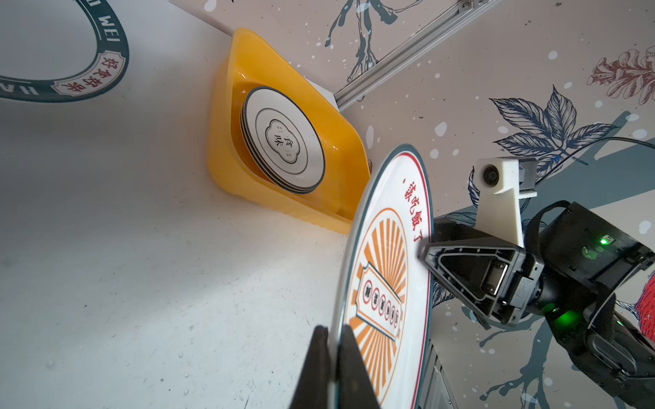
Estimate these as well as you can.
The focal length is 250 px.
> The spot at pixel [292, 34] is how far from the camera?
0.509 meters.
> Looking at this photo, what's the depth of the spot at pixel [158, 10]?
About 0.332 meters from the camera.
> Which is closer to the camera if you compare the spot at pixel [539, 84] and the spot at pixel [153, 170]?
The spot at pixel [153, 170] is closer.
